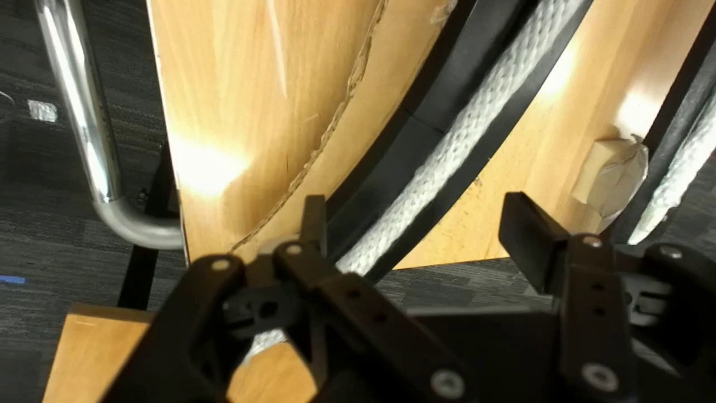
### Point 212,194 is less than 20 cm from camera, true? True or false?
False

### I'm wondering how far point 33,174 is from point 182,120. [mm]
Around 1112 mm, point to point.

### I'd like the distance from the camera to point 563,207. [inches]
Roughly 16 in.

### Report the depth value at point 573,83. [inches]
That's 13 in.

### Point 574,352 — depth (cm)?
Looks like 7 cm.

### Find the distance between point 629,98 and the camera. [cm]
Estimated at 35 cm.

